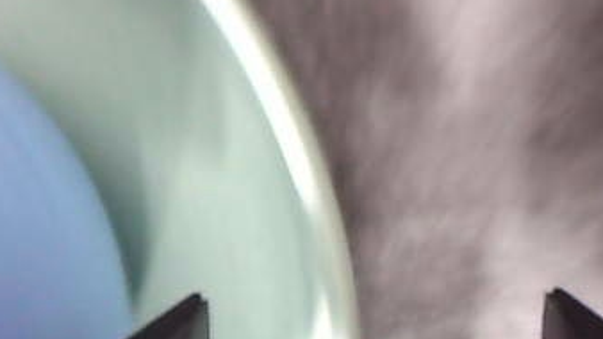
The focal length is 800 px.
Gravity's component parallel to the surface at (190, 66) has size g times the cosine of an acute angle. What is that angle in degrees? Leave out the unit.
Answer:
87
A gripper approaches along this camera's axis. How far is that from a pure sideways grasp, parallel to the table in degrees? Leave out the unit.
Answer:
57
